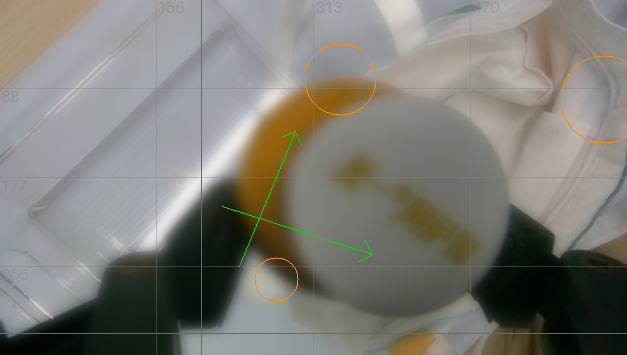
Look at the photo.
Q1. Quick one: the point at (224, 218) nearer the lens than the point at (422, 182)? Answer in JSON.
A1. {"answer": false}

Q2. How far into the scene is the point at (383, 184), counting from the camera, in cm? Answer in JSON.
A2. {"answer_cm": 5.4}

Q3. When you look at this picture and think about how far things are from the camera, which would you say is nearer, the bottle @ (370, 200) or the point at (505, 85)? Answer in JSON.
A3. {"answer": "bottle @ (370, 200)"}

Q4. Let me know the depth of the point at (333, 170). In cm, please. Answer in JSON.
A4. {"answer_cm": 5.3}

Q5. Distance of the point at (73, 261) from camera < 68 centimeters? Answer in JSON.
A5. {"answer": true}

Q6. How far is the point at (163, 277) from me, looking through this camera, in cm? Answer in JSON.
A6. {"answer_cm": 6.4}

